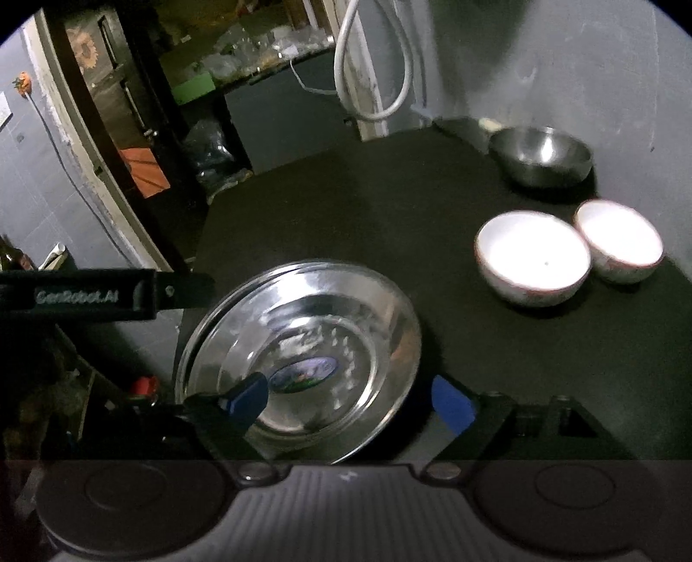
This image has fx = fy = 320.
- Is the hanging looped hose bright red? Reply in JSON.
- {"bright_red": false, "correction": "The hanging looped hose is white or pale grey."}
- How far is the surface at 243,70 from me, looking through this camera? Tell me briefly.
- Looks like 137.8 cm.
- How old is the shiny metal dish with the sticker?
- Can't tell from the photo
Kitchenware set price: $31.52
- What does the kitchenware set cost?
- $31.52
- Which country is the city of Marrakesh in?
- Marrakesh is in Morocco.
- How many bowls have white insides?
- Two
